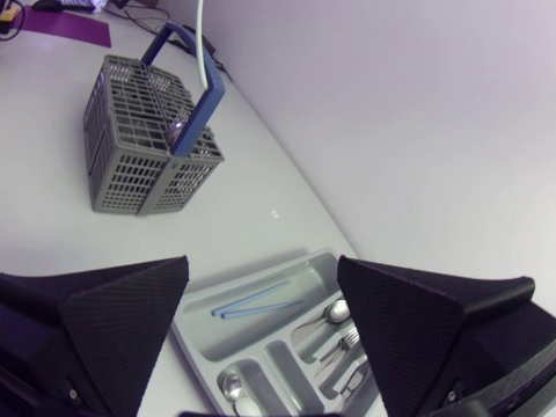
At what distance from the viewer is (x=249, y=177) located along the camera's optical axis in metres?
0.598

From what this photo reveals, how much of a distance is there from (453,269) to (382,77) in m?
0.581

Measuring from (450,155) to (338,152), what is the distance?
1.097ft

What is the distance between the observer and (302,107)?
832mm

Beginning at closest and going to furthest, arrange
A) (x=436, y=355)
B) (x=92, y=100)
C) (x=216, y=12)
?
(x=436, y=355) → (x=92, y=100) → (x=216, y=12)

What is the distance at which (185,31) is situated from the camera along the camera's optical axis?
27.1cm

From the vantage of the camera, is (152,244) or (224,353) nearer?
(224,353)

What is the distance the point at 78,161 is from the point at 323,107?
70.7cm

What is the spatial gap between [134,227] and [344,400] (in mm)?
409

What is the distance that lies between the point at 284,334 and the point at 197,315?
0.110 m

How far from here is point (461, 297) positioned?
4.5 cm

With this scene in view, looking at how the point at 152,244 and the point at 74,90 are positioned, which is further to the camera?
the point at 74,90

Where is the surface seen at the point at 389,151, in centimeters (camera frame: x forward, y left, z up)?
(67.9, -31.4, 15.7)

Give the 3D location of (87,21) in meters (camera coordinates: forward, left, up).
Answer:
(0.524, 0.621, 0.609)

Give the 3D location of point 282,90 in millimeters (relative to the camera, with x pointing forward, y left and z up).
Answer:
(879, -17, 420)

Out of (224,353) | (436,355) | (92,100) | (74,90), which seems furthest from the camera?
(74,90)

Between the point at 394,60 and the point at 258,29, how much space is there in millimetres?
605

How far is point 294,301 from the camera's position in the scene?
426 millimetres

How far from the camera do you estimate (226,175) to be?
537mm

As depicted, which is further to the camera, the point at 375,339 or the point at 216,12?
the point at 216,12

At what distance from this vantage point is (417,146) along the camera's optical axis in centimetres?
63.2

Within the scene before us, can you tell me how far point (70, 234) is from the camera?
23.0 centimetres

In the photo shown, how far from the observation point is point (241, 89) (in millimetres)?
991
